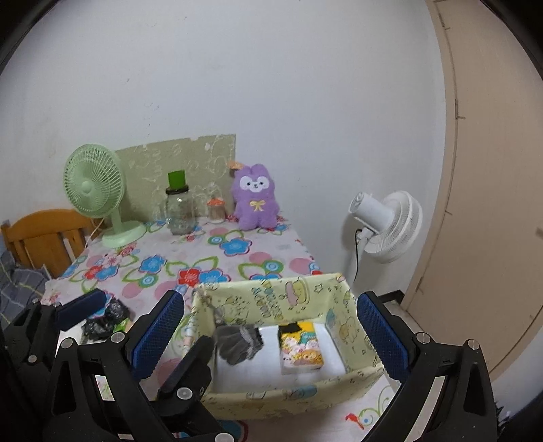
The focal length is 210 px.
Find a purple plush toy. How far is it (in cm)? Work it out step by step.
Pixel: (257, 209)
Endpoints: (234, 199), (274, 195)
Span in pixels = √((274 - 234)² + (199 - 195)²) = 40 px
True span ≈ 12.3 cm
Distance = focal length · true span / span in pixels = 210 · 12.3 / 40 = 64.6 cm
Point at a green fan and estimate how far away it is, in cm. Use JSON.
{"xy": [97, 160], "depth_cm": 37.4}
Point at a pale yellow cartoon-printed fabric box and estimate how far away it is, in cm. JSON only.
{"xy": [321, 300], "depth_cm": 28.3}
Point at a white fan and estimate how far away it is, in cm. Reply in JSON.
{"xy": [393, 221], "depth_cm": 64.3}
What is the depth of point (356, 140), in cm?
71.2
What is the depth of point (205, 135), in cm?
61.3
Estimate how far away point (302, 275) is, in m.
0.43
